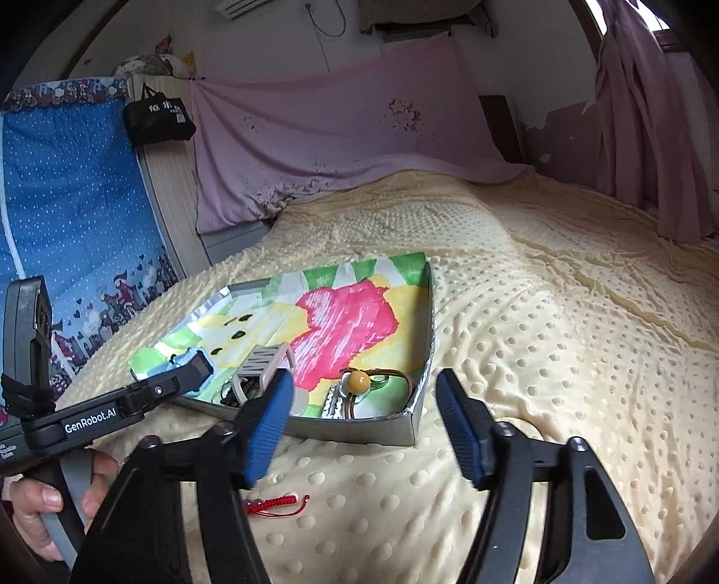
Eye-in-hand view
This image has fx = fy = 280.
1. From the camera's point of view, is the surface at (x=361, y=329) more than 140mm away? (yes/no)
yes
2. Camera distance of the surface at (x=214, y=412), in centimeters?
19.7
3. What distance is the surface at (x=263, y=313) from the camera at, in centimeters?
39.2
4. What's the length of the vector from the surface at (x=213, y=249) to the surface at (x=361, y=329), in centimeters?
141.3
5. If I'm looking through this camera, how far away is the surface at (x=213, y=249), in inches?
54.7
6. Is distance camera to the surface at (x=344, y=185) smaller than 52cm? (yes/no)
no
